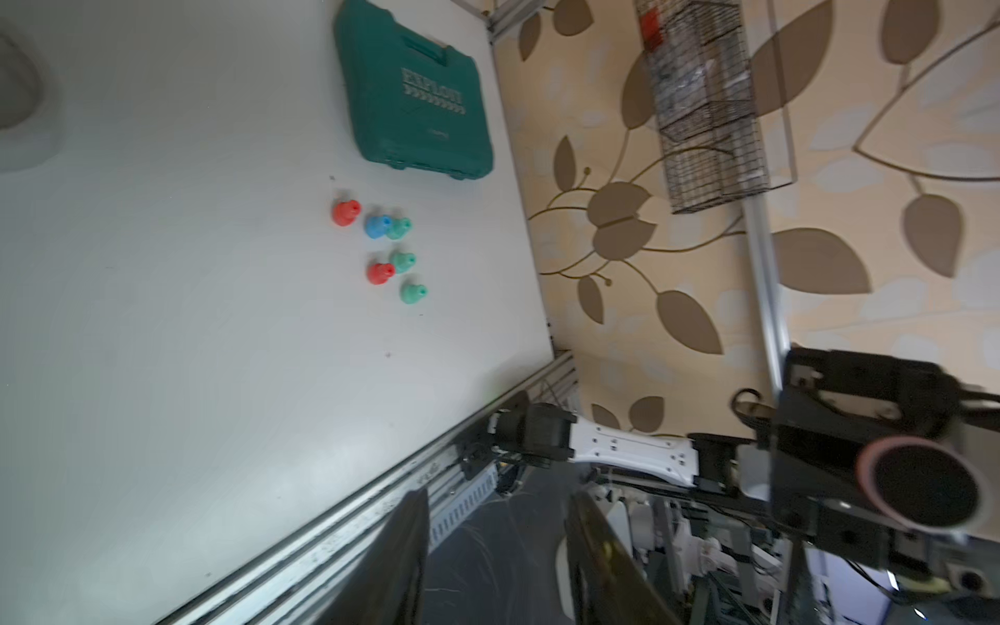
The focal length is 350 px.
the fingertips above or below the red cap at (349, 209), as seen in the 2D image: Below.
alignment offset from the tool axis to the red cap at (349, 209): Left by 182 mm and up by 0 mm.
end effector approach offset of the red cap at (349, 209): 369 mm.
